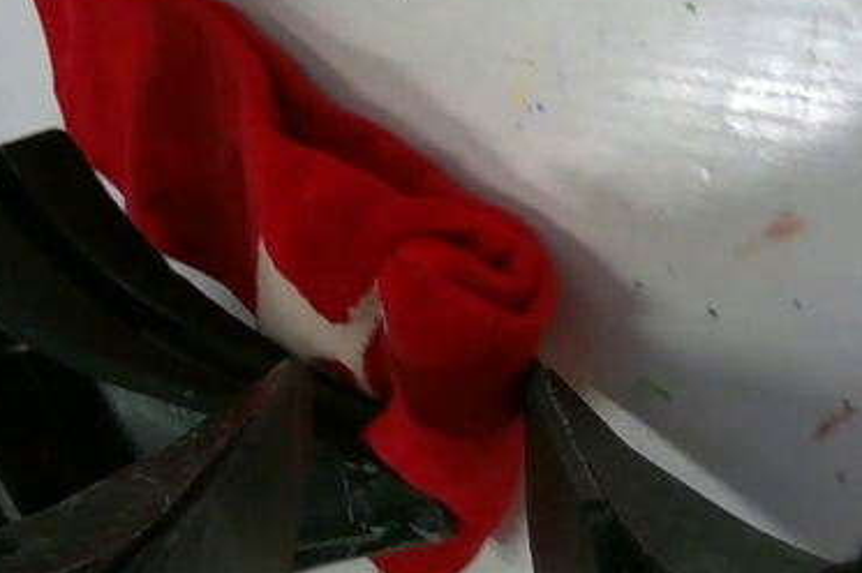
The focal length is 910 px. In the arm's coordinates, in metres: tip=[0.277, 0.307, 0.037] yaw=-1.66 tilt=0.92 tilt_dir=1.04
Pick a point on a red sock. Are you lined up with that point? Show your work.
Red sock: at (368, 266)
Going straight down, the gripper lands at: (526, 331)
Error right in the picture ~ -0.019 m
Error up in the picture ~ 0.012 m
Picture right, in the arm's axes = (cos(yaw), sin(yaw)) = (cos(-1.66), sin(-1.66)) = (-0.089, -0.996)
Picture up, in the arm's axes = (-sin(yaw), cos(yaw)) = (0.996, -0.089)
Move = error right * picture right + error up * picture up = -0.019 * (-0.089, -0.996) + 0.012 * (0.996, -0.089) = (0.014, 0.018) m
Target = tip + move = (0.277, 0.307) + (0.014, 0.018) = (0.291, 0.325) m
Length of the move = sqrt(0.014**2 + 0.018**2) = 0.023 m
Lined up (within 0.02 m)? 0.023 >= 0.02, so no
